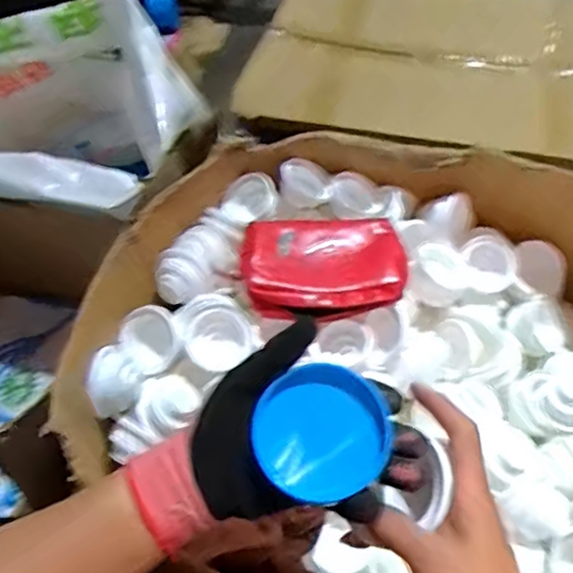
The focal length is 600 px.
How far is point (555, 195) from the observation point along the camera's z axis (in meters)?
0.761

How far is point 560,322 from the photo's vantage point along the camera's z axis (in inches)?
30.89

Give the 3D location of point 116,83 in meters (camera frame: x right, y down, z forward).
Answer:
(-0.265, -0.316, 0.934)

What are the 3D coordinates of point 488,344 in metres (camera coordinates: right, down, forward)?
(0.249, 0.072, 0.737)

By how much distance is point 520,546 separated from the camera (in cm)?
64.6

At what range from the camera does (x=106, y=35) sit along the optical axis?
2.794 ft

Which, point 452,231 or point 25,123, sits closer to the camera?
point 452,231

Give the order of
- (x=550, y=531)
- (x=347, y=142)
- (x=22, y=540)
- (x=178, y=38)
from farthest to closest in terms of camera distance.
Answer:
(x=178, y=38)
(x=347, y=142)
(x=550, y=531)
(x=22, y=540)

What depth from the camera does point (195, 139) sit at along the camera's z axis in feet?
2.611

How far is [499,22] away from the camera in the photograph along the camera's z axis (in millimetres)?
962

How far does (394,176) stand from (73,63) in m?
0.490

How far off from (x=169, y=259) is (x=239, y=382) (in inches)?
13.48

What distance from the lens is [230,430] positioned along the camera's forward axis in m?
0.367

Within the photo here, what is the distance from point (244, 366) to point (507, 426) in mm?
451

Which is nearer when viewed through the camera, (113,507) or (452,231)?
(113,507)

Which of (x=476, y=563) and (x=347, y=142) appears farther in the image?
(x=347, y=142)

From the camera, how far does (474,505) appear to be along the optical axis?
33.0 centimetres

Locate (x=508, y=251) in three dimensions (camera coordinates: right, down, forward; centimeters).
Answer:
(28.9, -4.5, 78.0)

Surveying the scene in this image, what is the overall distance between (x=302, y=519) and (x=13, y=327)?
666 mm

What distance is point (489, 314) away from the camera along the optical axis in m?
0.779

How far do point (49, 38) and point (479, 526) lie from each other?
789 millimetres

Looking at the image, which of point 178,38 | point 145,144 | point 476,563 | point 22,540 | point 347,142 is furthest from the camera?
point 178,38

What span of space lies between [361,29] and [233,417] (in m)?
0.799
